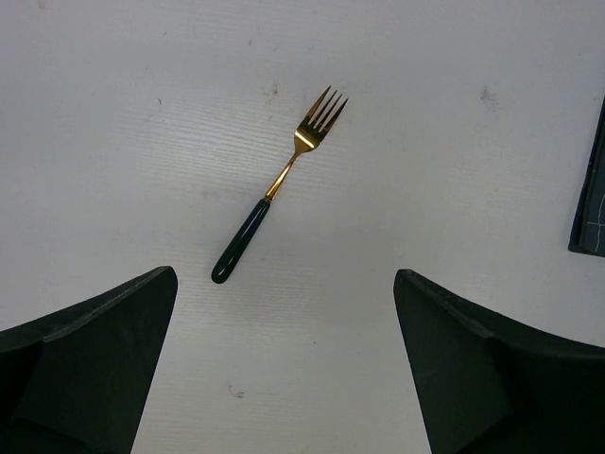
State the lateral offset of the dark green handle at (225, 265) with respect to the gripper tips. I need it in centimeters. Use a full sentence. Measured sideways from the fingers, the position of the dark green handle at (225, 265) is 5.7 centimeters to the left.
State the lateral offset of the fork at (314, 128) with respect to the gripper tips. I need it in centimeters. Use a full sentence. Measured sideways from the fingers, the position of the fork at (314, 128) is 1.8 centimeters to the right.
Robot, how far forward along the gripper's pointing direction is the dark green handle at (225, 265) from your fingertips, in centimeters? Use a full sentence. The gripper's remaining advance to be level with the dark green handle at (225, 265) is 9.7 centimeters.
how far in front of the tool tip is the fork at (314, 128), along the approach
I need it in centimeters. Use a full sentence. Ignoring sideways offset, the fork at (314, 128) is ahead of the fingertips along the approach axis by 18.8 centimeters.
